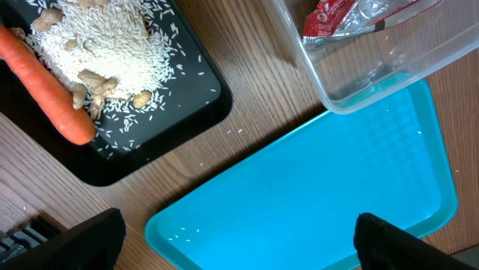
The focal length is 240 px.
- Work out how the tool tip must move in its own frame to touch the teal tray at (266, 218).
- 1.6 in to the right / 7.9 in down / 8.0 in forward
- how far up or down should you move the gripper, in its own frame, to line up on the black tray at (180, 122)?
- 1.5 in down
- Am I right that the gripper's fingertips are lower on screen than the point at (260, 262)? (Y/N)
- N
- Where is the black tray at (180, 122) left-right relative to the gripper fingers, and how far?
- 2.7 in to the left
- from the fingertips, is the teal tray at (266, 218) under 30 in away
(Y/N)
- Y
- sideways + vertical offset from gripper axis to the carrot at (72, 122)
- 6.6 in to the left / 0.9 in down
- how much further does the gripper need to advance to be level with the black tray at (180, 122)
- about 7.4 in
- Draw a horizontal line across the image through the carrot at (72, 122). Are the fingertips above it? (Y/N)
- N
